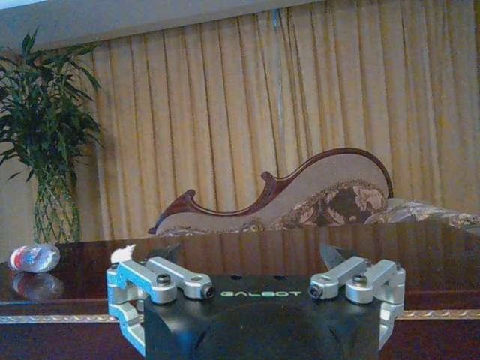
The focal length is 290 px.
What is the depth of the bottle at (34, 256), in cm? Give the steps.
Real size ≈ 6.6 cm
Endpoints: (34, 244), (34, 273)
Size in the image = 273 − 244 = 29 px
Distance from the camera = focal length × real size / size in the image = 290 × 6.6 / 29 = 66.0 cm
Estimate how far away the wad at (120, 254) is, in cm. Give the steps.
Real size ≈ 5.2 cm
Endpoints: (110, 257), (133, 251)
Size in the image = √((133 − 110)² + (257 − 251)²) = 24 px
Distance from the camera = focal length × real size / size in the image = 290 × 5.2 / 24 = 62.8 cm
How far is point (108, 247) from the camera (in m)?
0.849
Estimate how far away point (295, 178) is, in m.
2.026
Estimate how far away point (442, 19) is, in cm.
232.9
